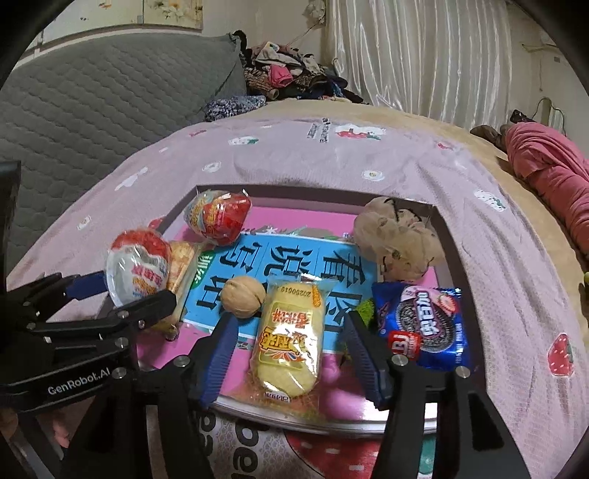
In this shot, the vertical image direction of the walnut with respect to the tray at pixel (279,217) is down.
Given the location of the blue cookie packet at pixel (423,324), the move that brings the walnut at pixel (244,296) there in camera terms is 11 cm to the right, 1 cm down and 4 cm back.
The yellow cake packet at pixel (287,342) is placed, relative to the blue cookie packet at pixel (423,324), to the left in this shot.
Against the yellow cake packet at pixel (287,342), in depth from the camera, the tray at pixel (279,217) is farther.
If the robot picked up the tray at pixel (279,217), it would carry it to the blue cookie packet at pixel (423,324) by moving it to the right in the frame.
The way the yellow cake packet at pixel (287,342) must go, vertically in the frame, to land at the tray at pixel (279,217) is up.
